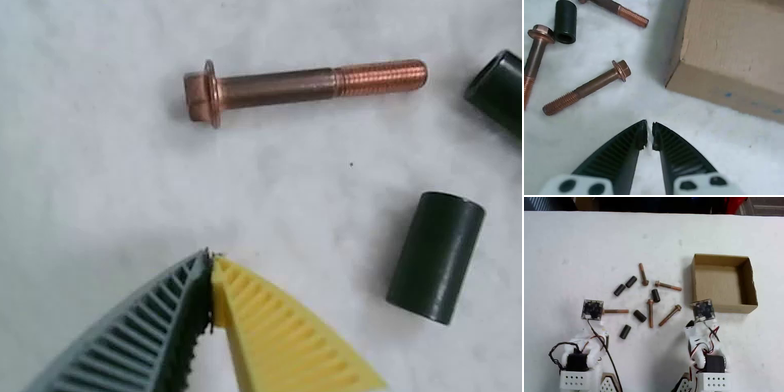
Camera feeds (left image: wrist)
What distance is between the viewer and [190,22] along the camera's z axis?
0.151 metres

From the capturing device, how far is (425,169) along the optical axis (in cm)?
14.4

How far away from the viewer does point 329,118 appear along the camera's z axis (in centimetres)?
14.6

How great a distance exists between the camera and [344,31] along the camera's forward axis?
0.150 m

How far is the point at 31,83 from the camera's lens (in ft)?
0.487

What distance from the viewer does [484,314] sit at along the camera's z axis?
0.453 ft

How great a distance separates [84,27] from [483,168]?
13.6 centimetres

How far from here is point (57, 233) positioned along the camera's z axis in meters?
0.141

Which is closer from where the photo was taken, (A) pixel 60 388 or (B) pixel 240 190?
(A) pixel 60 388

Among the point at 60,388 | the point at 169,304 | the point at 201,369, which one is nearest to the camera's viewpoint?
the point at 60,388

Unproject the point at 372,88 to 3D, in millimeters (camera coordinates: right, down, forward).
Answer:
(34, -32, 140)

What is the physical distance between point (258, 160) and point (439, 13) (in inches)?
3.00

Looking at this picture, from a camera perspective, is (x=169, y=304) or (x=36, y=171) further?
(x=36, y=171)

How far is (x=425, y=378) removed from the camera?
135 millimetres

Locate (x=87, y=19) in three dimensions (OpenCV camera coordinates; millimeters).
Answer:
(-59, -60, 152)

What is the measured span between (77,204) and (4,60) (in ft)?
0.185

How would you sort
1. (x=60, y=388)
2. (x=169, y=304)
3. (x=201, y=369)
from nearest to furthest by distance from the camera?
(x=60, y=388)
(x=169, y=304)
(x=201, y=369)

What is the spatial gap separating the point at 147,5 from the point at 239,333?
11.3 centimetres

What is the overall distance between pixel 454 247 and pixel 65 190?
11.6 cm

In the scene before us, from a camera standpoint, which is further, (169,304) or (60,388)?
(169,304)

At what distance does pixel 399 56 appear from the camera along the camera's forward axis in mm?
149

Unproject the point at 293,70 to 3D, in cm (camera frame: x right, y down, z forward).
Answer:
(1.0, -3.9, 14.1)

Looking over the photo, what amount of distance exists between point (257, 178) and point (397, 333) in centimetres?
6.1
